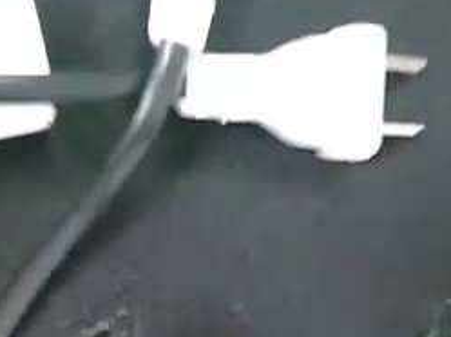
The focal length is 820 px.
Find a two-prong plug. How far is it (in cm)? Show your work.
Position in the image: (305, 96)
Edge pixels: (301, 38), (301, 147)
Size in the image = 147 − 38 = 109 px
Real size ≈ 2.0 cm
Distance = focal length × real size / size in the image = 820 × 2.0 / 109 = 15.0 cm
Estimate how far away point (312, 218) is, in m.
0.16
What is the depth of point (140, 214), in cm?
15.2
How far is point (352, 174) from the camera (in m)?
0.16
